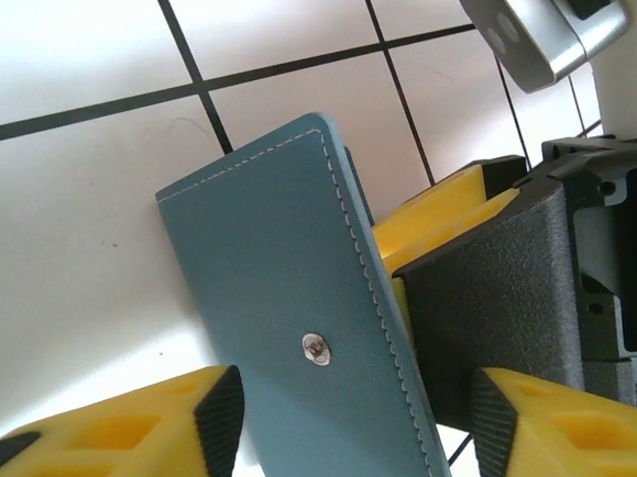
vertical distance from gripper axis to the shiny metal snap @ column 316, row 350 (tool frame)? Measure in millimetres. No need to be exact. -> Up 2 millimeters
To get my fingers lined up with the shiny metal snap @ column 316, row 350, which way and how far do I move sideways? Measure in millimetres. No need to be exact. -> Left 9 millimeters
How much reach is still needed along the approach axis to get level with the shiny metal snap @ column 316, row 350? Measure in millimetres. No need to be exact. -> 9 millimeters
